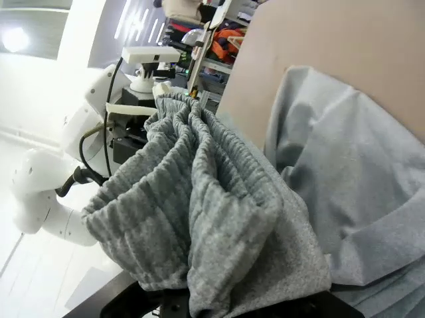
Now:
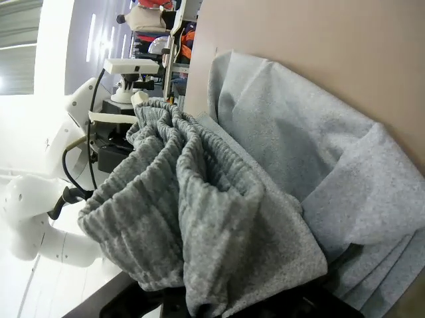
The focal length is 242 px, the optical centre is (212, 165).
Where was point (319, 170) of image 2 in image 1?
[393, 196]
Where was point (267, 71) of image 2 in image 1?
[354, 98]
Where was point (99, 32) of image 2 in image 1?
[132, 11]
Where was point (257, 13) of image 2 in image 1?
[343, 39]
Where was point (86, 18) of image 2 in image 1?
out of view
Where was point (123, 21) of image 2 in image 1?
[159, 6]
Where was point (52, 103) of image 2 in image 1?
[73, 73]
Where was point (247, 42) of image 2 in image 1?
[326, 63]
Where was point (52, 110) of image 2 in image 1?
[71, 80]
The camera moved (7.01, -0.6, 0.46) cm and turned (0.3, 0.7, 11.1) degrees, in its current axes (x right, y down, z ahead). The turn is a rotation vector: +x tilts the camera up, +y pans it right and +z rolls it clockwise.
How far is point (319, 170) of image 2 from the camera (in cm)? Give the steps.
Same point in image 1: (393, 196)
Lens distortion: too large to triangulate
Estimated depth ~ 13.7 cm
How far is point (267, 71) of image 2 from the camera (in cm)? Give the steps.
Same point in image 1: (354, 98)
Lens distortion: too large to triangulate
Estimated depth ~ 19.4 cm
